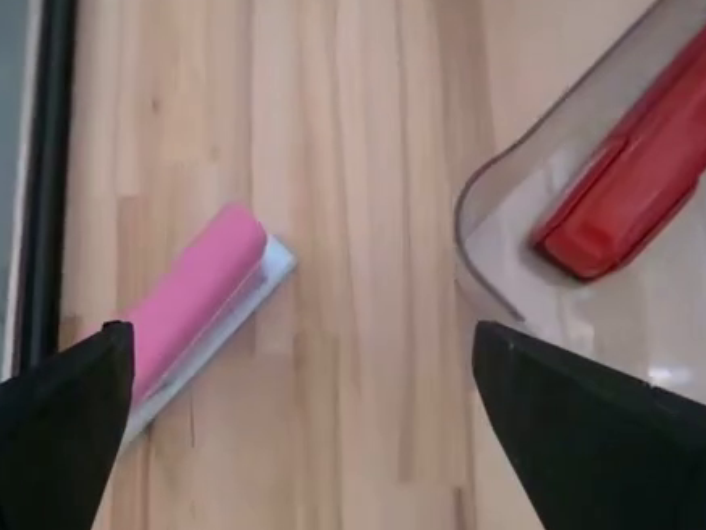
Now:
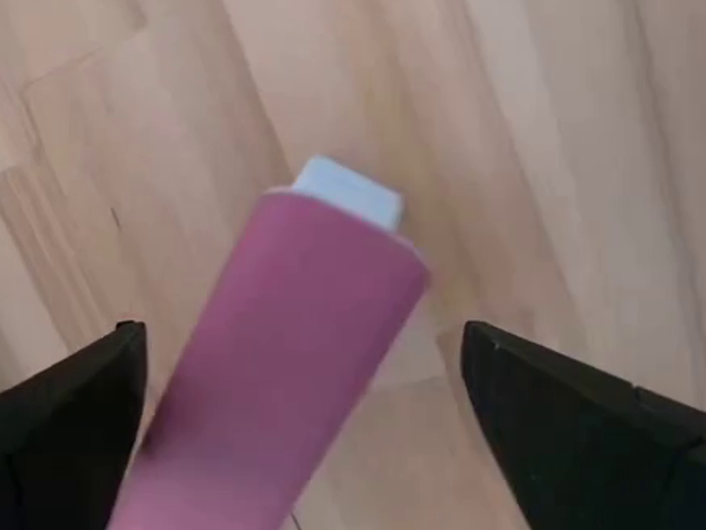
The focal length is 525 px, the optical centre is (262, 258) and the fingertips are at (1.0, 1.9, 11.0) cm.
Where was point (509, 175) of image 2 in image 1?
[343, 250]
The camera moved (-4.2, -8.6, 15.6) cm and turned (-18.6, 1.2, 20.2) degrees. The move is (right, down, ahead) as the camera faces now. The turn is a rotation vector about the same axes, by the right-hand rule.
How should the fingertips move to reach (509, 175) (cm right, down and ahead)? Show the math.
Match in image 1: (343, 250)
Lens distortion: small
Corrected for the turn = (343, 250) rotated by (18.6, -1.2, -20.2) degrees = (298, 48)
Shift in x = 298 − 509 = -211 px
Pixels from centre = 298 − 262 = 36 px
Depth = (focal length × move right − pixels from centre × move ahead) ÷ shift = (525 × (-4.2) − 36 × 15.6) ÷ (-211) = (-2205 − 561.6) ÷ (-211) = -2766.6 ÷ (-211) = 13.1 cm
Right of the camera = (x − centre x) × depth ÷ focal length = (509 − 262) × 13.1 ÷ 525 = 6.2 cm
Down from the camera = (y − centre y) × depth ÷ focal length = (175 − 258) × 13.1 ÷ 525 = -2.1 cm
Offset = (right, down, depth) − fingertips = (6.2, -2.1, 13.1) − (1.0, 1.9, 11.0) = (5.2, -4.0, 2.1) cm
If I closed now, would that point be between the fingertips? no
